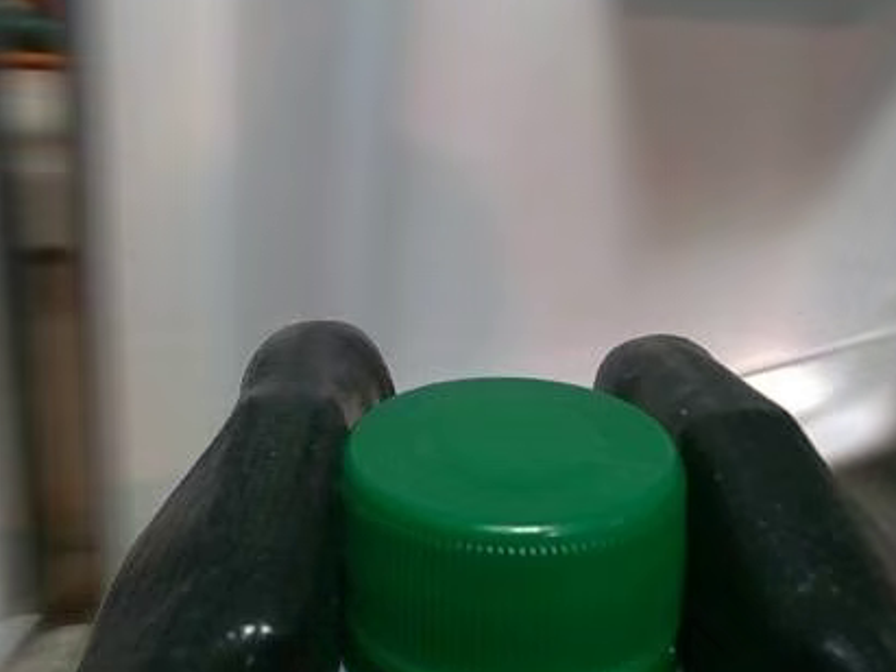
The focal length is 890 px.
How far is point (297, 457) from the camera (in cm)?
6.8
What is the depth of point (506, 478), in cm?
6.6
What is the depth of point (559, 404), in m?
0.08
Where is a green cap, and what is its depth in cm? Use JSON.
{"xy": [515, 518], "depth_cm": 6.1}
